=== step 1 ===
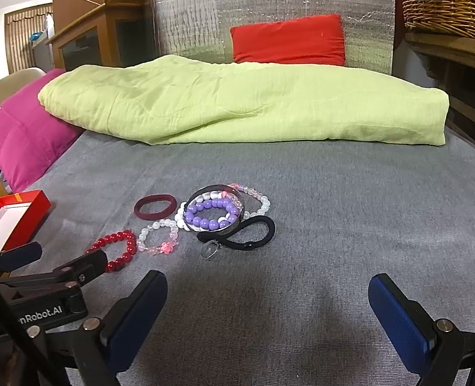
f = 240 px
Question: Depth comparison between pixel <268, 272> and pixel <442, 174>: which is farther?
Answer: Pixel <442, 174> is deeper.

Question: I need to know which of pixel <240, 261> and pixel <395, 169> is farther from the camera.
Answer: It's pixel <395, 169>.

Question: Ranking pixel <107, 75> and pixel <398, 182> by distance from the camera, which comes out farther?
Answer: Pixel <107, 75>.

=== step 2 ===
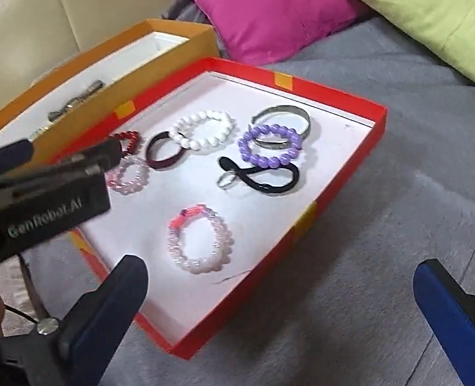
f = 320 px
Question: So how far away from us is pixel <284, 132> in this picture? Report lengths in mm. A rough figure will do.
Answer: 290 mm from the camera.

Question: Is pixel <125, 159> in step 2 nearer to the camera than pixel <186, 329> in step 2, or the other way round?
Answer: Pixel <186, 329> in step 2, I think.

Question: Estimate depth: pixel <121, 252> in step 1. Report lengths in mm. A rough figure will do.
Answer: It's 228 mm away.

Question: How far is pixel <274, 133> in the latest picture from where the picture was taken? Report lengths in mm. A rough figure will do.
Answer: Its depth is about 299 mm.

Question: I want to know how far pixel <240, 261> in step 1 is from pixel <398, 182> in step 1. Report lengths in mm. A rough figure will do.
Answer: Looks like 220 mm.

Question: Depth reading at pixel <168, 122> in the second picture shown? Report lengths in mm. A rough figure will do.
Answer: About 361 mm.

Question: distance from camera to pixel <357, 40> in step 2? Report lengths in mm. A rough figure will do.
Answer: It's about 428 mm away.

